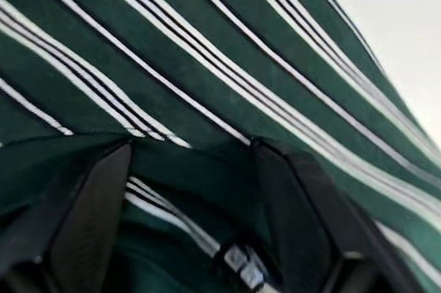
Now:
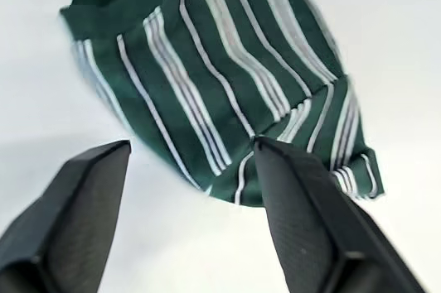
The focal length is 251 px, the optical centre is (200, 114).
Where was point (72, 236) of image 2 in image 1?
on the gripper
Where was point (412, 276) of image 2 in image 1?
on the gripper
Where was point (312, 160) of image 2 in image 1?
on the gripper
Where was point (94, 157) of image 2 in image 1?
on the gripper
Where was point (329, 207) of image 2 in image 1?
on the gripper
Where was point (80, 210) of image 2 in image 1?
on the gripper
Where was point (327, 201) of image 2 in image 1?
on the gripper
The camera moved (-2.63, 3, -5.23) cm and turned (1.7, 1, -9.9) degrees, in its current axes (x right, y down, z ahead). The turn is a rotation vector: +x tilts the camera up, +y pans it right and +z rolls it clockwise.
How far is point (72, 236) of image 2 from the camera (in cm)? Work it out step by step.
Match in image 1: it moves with the camera, so can't triangulate
Estimated depth ≈ 6.0 cm
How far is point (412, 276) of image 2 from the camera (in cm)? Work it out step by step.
Match in image 1: it moves with the camera, so can't triangulate
Estimated depth ≈ 4.9 cm
